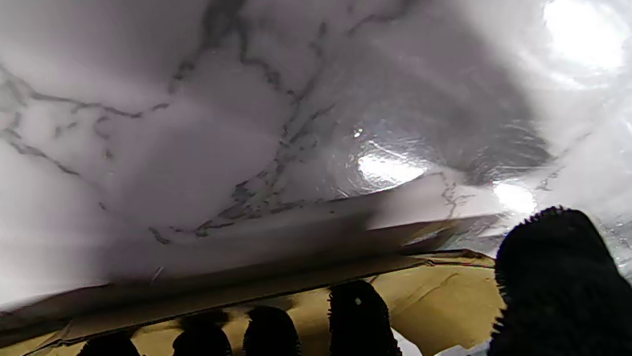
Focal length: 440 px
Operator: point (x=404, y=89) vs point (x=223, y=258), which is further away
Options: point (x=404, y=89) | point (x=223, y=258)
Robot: point (x=223, y=258)
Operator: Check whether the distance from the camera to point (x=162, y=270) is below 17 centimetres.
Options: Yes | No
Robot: Yes
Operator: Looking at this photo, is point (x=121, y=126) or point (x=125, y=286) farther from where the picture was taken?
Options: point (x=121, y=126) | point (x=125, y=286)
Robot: point (x=125, y=286)
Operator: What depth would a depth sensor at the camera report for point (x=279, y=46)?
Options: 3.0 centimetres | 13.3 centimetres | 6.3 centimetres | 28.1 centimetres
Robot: 6.3 centimetres
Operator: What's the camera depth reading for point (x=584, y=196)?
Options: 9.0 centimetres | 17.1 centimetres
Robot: 17.1 centimetres
